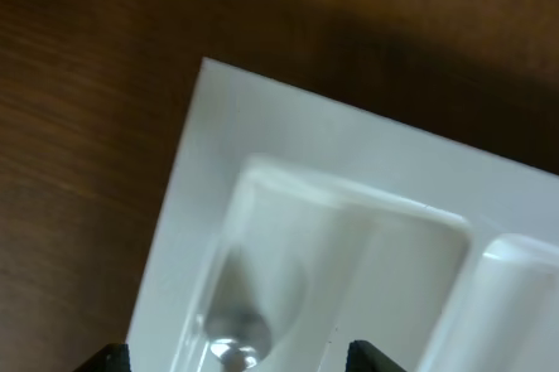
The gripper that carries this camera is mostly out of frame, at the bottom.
Straight-line distance, gripper fingertips to the metal spoon at pixel (237, 332)? (in mm) No need to be exact. -> Around 81 millimetres.
